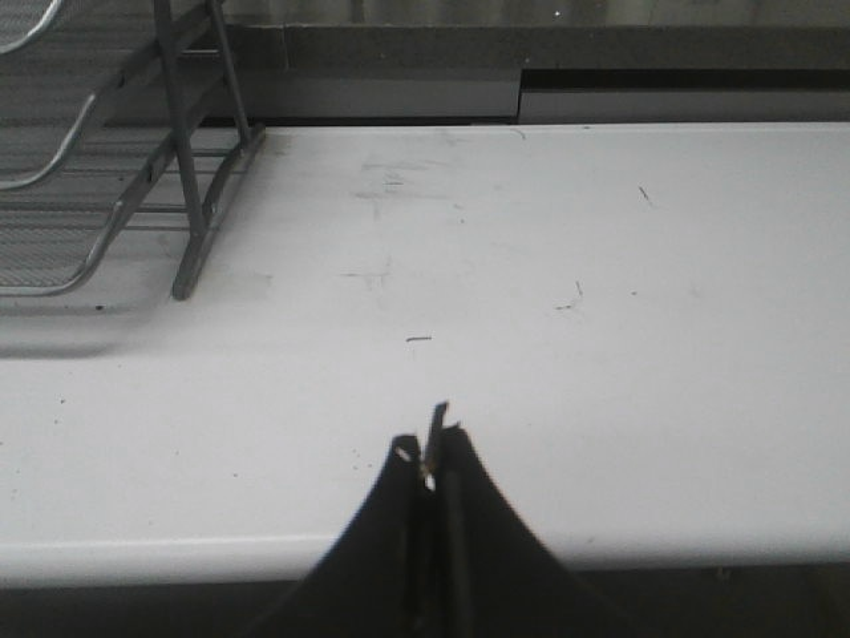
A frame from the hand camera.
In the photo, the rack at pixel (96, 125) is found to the left of the gripper.
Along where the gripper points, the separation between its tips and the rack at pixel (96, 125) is 26 cm.
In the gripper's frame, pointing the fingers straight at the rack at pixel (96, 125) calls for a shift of 18 cm to the left and 4 cm up.
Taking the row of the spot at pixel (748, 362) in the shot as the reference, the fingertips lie below it.
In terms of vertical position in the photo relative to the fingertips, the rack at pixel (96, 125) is further up.
